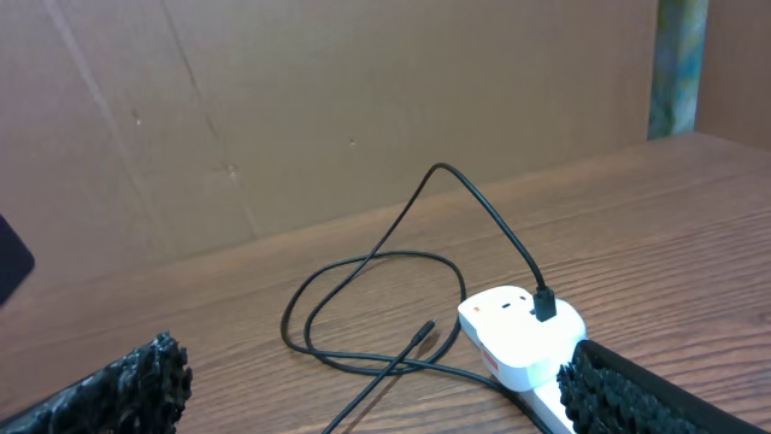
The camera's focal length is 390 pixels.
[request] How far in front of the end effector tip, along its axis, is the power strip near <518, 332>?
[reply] About 13.6 cm.
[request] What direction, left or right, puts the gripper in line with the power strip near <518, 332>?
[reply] Right.
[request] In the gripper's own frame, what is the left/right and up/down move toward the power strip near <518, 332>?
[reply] 9.1 cm to the right and 11.0 cm down.
